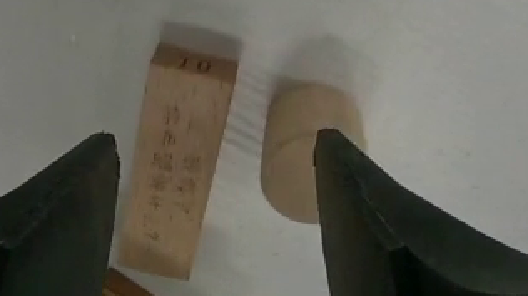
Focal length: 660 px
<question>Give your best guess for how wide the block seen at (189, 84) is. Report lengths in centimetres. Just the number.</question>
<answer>2.4</answer>
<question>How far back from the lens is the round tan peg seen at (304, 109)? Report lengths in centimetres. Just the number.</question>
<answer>18.8</answer>
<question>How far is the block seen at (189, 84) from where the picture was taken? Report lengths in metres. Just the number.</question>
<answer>0.186</answer>
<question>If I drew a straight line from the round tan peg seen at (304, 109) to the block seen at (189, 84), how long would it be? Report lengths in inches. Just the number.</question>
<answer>1.3</answer>
